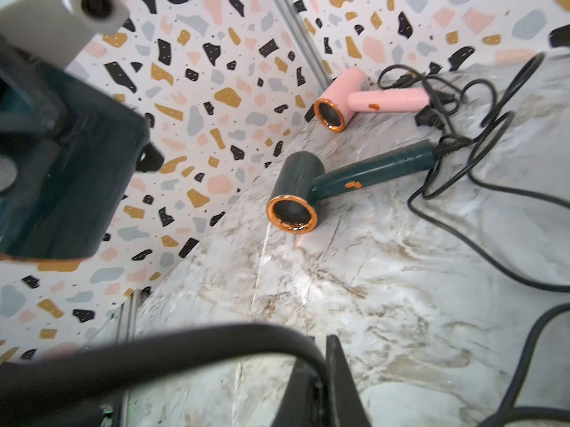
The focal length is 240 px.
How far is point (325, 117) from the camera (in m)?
0.507
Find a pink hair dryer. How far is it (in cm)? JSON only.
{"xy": [348, 96], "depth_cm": 46.8}
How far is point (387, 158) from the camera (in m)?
0.299
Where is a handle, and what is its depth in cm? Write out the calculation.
Position in the image: (412, 159)
Edges: (312, 192), (433, 152)
Apparent size = √((433 - 312)² + (192 - 152)²) = 127 px
Real size ≈ 16.2 cm
Distance = focal length × real size / apparent size = 240 × 16.2 / 127 = 30.6 cm
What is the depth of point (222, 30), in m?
0.559
